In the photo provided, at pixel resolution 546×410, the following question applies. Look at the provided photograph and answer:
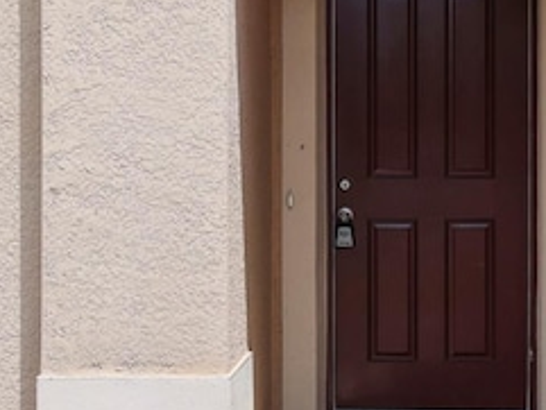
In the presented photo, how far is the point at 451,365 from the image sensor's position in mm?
4996

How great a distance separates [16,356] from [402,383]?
1853mm

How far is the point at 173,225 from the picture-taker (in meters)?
3.65

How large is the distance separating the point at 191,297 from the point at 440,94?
178 cm

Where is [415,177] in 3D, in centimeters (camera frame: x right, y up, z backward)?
(64, 12, -496)

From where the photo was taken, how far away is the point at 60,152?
3.69 meters

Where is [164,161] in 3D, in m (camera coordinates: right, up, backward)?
(-0.34, 0.14, -3.64)

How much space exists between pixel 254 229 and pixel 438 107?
1.13 metres

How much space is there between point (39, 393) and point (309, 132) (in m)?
1.74

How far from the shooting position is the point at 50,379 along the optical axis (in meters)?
3.72

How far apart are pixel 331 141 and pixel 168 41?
1510 mm

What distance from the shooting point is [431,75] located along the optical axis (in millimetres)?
4906

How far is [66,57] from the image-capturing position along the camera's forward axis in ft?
12.1

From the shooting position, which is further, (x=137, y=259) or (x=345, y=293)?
(x=345, y=293)

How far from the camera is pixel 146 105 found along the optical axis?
3.64 m

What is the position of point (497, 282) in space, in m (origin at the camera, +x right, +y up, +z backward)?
(1.01, -0.35, -4.95)

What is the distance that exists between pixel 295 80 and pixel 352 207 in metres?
0.63

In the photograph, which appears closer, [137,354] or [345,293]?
[137,354]

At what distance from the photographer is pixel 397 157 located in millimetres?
4961

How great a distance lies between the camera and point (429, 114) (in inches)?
194

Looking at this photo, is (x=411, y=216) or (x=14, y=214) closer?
(x=14, y=214)
